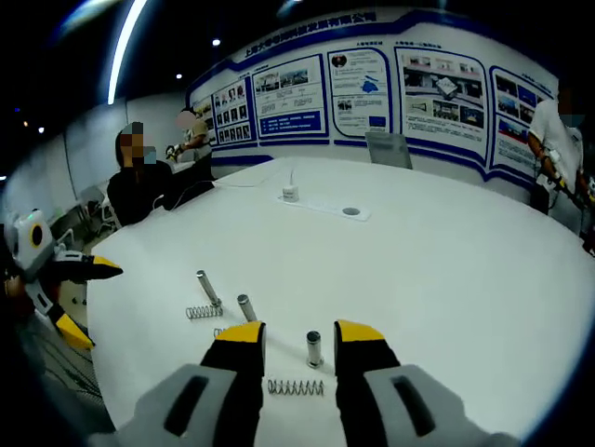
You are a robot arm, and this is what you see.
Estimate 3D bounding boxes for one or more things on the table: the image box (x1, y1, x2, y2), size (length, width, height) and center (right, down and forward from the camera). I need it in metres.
silver metal pin: [306, 331, 324, 369], [0.014, 0.011, 0.058], [0.015, 0.115, 0.148] m

